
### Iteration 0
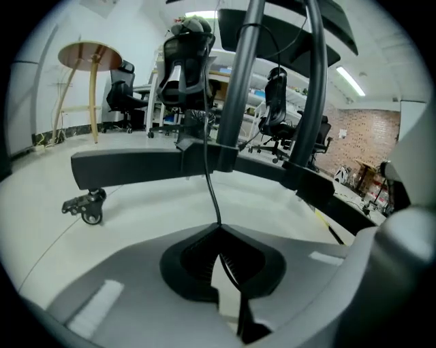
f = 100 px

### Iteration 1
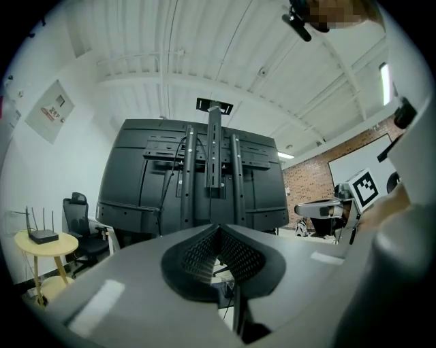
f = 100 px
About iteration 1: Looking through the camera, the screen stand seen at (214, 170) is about 18.1 inches away.
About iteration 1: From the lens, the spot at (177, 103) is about 64.4 inches away.
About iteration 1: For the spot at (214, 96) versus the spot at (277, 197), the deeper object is the spot at (214, 96).
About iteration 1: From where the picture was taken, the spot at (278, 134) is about 96.5 inches away.
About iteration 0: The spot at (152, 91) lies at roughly 32.7 inches from the camera.
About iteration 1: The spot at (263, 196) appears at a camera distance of 22.9 inches.
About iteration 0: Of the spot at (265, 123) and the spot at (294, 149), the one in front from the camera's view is the spot at (294, 149).
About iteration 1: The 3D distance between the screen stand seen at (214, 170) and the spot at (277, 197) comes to 18.3 inches.
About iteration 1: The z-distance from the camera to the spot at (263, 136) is 30.1 inches.
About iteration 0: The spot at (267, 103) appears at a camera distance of 42.1 inches.
